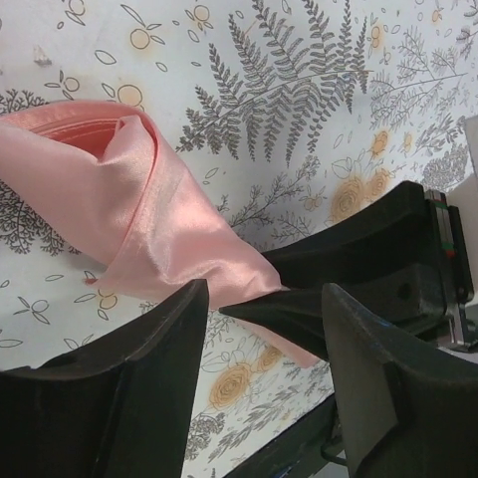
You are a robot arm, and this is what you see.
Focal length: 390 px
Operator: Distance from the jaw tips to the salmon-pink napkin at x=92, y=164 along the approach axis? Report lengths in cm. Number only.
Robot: 2.7
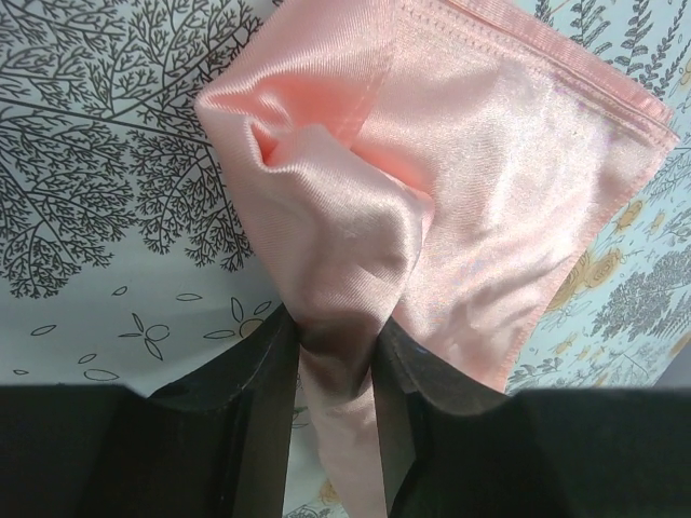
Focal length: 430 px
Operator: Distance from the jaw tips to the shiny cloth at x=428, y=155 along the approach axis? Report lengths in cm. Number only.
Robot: 4.0
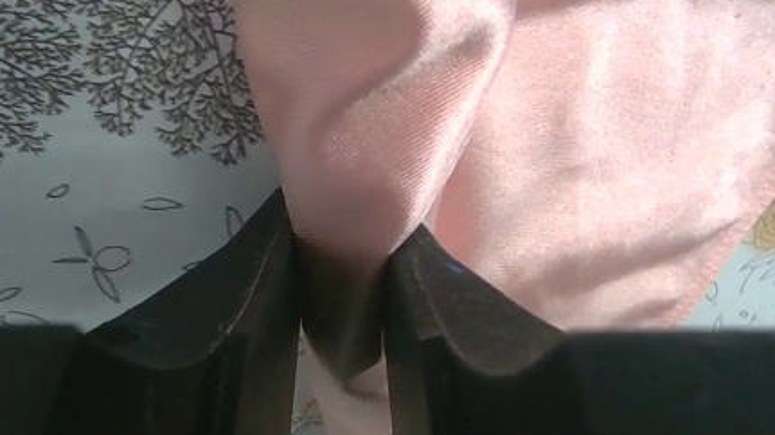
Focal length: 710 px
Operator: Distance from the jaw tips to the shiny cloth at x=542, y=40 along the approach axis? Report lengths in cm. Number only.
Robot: 3.3
